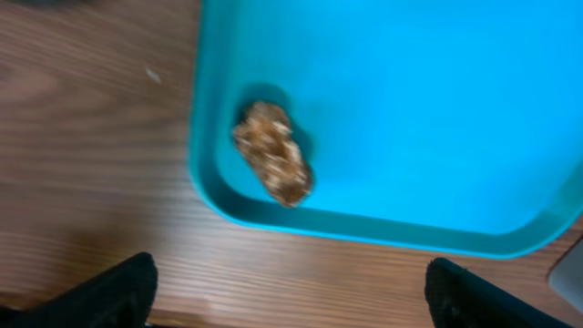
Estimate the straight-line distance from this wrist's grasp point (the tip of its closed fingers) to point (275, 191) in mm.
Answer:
91

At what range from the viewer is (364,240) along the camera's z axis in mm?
223

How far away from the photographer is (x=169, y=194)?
207mm

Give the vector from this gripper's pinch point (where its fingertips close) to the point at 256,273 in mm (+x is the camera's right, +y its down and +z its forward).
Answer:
(-30, 58, 157)

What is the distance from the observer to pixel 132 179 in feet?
0.65

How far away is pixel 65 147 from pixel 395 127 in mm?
214

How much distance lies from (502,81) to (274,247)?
201 millimetres

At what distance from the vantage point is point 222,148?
0.19 metres

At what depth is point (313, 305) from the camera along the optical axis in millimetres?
279

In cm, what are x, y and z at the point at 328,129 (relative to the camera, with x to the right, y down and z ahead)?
(2.4, -2.4, 19.7)

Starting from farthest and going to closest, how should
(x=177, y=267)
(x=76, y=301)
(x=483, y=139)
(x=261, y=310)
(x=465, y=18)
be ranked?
(x=261, y=310)
(x=177, y=267)
(x=483, y=139)
(x=465, y=18)
(x=76, y=301)

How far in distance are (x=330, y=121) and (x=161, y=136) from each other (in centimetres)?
10.8

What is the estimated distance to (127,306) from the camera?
8.0 cm

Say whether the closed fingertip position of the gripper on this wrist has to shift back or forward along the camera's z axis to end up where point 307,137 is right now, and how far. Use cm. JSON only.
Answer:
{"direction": "forward", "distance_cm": 10.2}

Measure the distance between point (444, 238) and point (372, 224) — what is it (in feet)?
0.22

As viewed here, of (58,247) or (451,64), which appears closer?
(451,64)

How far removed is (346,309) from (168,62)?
26.2cm

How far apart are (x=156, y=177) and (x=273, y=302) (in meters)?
0.16

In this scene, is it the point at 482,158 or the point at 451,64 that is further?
the point at 482,158

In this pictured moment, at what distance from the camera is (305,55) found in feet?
0.57

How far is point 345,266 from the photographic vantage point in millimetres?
260

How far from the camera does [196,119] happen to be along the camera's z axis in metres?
0.17

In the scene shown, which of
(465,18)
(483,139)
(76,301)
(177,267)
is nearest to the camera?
(76,301)

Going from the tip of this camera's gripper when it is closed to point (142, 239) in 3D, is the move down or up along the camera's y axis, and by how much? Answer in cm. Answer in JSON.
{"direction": "down", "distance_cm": 2.2}

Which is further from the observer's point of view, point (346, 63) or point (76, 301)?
point (346, 63)

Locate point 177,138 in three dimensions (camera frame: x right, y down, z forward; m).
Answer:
(-0.074, -0.017, 0.189)

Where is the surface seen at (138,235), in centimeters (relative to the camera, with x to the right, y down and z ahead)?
(-11.5, 5.2, 22.1)
